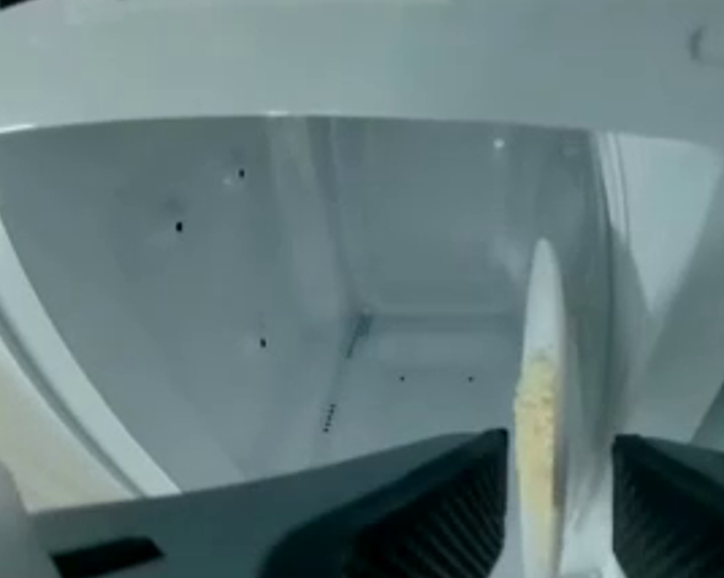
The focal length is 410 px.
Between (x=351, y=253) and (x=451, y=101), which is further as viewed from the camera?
(x=351, y=253)

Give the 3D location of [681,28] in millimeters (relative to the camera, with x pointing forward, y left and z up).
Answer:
(44, -48, 43)

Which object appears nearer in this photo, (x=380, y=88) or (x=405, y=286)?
(x=380, y=88)

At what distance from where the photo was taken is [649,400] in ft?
0.318

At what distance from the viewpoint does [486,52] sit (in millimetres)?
59

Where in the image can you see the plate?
(538, 351)

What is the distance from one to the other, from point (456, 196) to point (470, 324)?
140mm

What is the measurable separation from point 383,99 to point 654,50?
48 millimetres

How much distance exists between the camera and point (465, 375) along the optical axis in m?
0.385

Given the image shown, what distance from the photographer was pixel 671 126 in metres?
0.054

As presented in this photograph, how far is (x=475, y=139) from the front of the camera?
31.6 cm

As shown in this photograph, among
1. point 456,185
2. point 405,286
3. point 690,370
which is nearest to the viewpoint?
point 690,370

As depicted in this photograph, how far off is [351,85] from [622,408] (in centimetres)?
11.5

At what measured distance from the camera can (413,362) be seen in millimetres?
404

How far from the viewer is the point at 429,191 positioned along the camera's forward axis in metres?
0.360

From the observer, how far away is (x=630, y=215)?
0.101 metres

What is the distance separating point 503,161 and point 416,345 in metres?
0.199

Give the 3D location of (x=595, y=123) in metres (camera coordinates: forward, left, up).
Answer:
(0.058, -0.038, 0.029)
